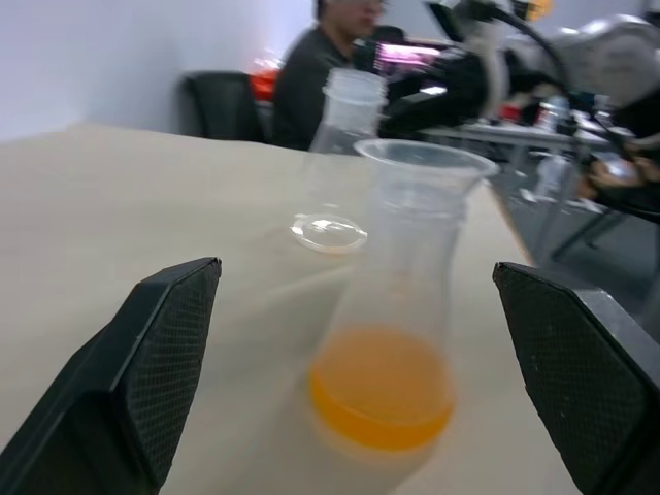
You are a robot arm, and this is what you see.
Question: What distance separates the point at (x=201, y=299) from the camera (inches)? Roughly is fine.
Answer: About 3 inches from the camera.

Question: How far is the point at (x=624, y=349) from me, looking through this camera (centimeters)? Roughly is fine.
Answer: Around 6 centimeters.

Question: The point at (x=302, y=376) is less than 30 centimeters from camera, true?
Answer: Yep

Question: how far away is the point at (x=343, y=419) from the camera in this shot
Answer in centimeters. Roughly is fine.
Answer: It's 22 centimeters away.

